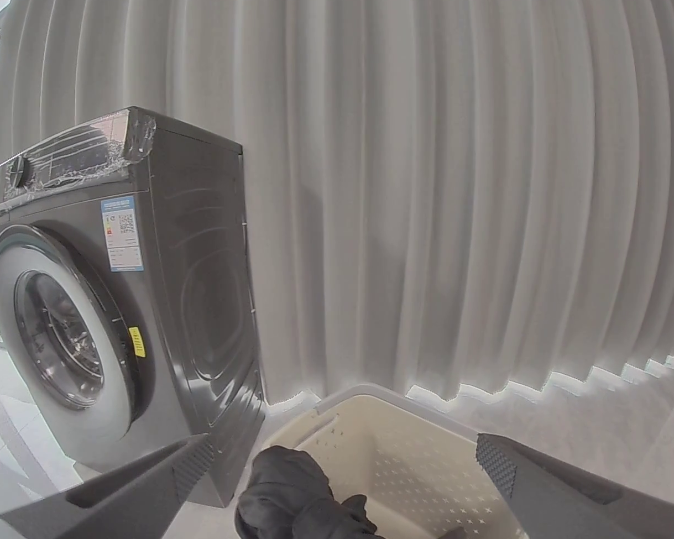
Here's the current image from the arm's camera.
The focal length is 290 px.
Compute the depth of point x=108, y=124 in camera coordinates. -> Approx. 32.9 centimetres
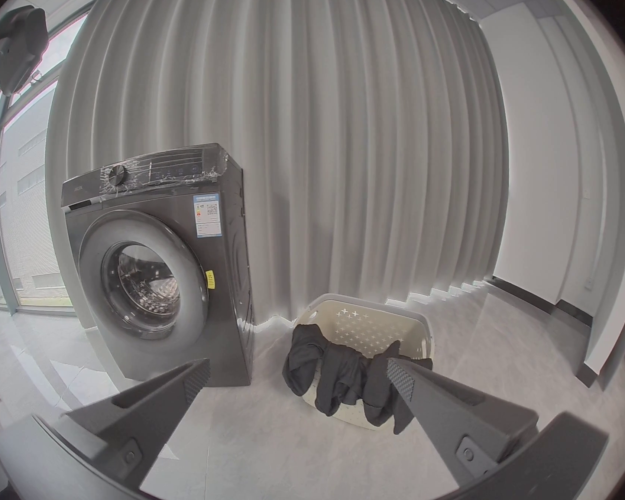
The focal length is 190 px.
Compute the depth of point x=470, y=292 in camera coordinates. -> Approx. 142.3 centimetres
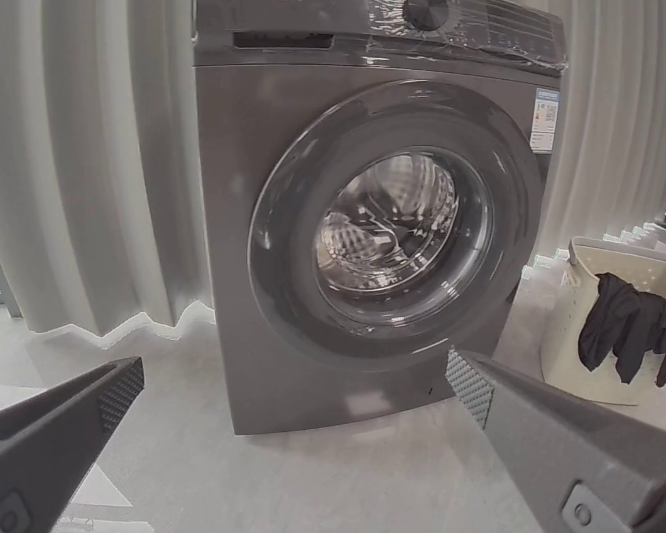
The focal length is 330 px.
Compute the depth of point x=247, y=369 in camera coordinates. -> Approx. 56.4 centimetres
